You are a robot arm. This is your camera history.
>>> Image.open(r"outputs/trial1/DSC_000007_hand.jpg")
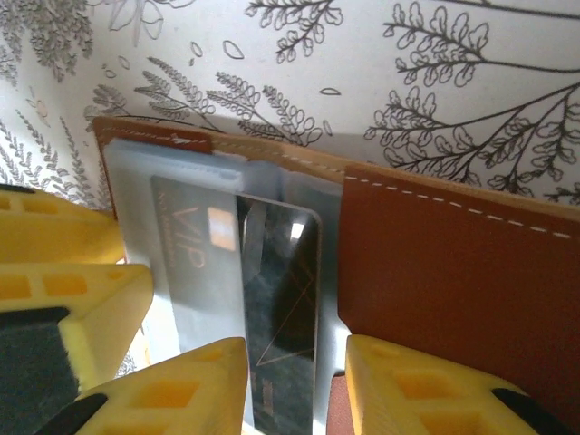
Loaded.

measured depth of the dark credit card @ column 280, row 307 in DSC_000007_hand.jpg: 9.2 cm
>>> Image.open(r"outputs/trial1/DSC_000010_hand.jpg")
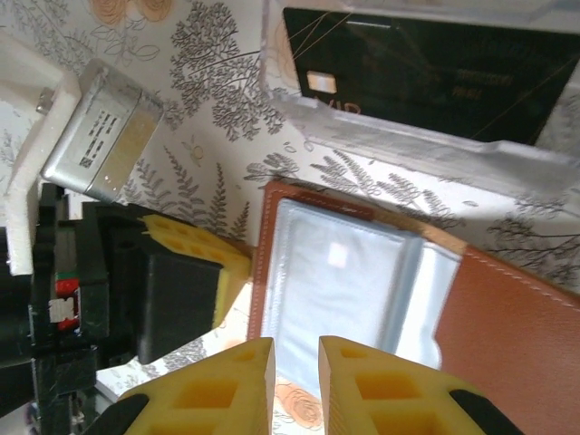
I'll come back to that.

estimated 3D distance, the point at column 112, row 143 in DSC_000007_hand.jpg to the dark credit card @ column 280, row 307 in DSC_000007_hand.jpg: 7.4 cm
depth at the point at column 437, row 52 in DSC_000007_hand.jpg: 6.4 cm
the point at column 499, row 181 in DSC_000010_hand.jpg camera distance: 13.5 cm
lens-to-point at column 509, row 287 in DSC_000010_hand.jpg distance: 12.0 cm
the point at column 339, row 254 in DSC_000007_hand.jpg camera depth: 8.2 cm
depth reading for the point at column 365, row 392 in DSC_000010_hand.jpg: 7.1 cm
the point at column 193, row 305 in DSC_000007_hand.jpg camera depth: 11.3 cm
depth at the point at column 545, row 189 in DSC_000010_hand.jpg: 12.8 cm
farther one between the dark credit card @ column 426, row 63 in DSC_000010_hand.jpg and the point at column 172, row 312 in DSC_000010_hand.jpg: the point at column 172, row 312 in DSC_000010_hand.jpg
